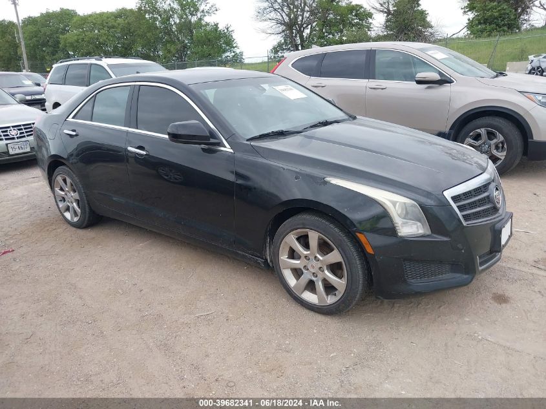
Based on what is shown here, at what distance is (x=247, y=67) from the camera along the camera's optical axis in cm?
2345

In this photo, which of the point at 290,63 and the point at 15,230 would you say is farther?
the point at 290,63

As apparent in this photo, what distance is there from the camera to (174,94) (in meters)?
3.76

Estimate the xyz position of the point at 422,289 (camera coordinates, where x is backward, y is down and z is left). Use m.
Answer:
(-2.79, 0.53, -0.93)

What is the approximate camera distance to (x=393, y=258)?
8.99 ft

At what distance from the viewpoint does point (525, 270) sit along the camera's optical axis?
3.58m

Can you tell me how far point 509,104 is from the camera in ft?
18.4

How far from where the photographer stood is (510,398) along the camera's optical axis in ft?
7.68

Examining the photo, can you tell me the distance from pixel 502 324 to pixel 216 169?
2.25m

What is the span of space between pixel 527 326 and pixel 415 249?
0.97 metres

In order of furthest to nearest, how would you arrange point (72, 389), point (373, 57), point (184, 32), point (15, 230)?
point (184, 32), point (373, 57), point (15, 230), point (72, 389)

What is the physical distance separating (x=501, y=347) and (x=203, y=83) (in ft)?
9.76

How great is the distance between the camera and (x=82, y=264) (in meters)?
4.09

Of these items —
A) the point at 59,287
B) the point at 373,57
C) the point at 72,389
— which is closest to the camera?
the point at 72,389

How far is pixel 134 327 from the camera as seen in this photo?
313 cm

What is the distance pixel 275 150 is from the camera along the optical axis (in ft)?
10.5

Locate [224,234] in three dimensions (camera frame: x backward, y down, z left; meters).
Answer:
(-3.48, 0.23, 0.38)

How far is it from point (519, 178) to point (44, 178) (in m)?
5.89

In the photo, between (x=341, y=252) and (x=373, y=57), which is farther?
(x=373, y=57)

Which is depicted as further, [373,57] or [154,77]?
[373,57]

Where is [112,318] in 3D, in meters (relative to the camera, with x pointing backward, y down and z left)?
(-3.25, 0.83, 1.17)

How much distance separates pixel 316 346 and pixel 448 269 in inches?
37.7

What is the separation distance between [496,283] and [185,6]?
5961 centimetres
